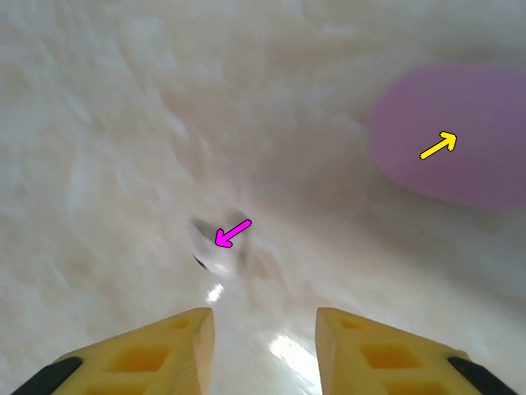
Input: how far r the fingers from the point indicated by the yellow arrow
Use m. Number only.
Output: 0.08
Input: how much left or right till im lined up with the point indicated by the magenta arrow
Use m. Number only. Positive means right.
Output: -0.02
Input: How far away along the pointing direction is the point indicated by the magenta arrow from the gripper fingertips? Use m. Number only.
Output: 0.06
